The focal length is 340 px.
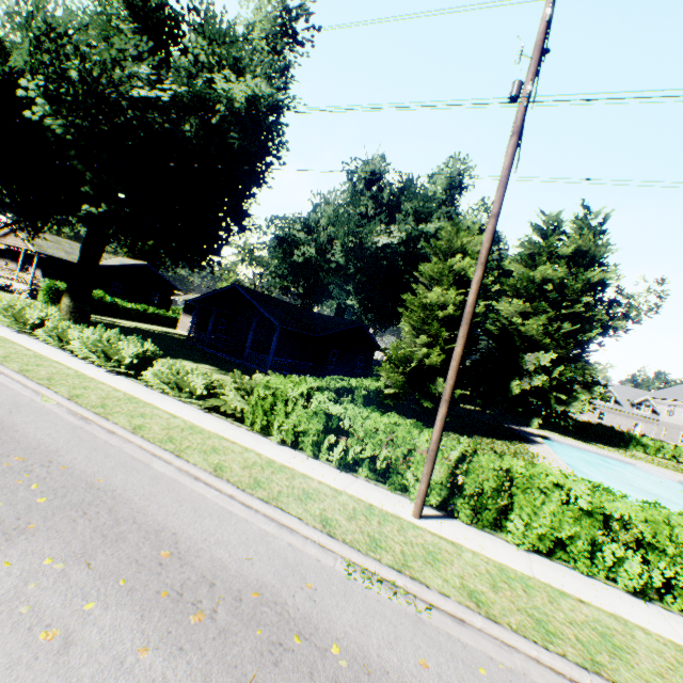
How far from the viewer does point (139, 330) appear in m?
30.1

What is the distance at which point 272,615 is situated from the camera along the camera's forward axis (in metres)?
4.16

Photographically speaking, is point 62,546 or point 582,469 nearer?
point 62,546

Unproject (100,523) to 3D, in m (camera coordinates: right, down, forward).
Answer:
(-3.49, 2.64, 4.95)

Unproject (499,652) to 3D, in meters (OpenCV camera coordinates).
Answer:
(2.10, 4.12, 4.52)

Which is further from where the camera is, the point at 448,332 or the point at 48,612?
the point at 448,332

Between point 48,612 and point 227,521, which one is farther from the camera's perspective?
point 227,521

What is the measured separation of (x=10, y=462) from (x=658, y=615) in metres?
11.8

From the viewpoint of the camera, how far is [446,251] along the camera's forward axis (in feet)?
66.5

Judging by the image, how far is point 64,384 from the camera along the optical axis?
33.6 feet

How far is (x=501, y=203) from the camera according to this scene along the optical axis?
7566 mm

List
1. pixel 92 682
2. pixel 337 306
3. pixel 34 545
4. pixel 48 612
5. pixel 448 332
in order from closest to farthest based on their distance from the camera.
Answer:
pixel 92 682 < pixel 48 612 < pixel 34 545 < pixel 448 332 < pixel 337 306

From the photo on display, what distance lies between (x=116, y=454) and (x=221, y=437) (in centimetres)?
263

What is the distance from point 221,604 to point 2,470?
447 cm

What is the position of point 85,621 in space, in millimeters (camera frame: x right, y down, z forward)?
(-2603, 2853, 3479)

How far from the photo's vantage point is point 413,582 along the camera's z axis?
5.31 metres

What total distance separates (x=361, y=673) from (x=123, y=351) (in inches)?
534

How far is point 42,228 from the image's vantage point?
2409cm

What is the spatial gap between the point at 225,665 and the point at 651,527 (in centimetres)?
798

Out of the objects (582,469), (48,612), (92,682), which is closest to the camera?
(92,682)

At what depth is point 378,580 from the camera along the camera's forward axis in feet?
17.3

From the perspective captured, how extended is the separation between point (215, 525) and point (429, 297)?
16.9 meters

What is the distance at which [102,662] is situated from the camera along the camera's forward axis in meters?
3.15
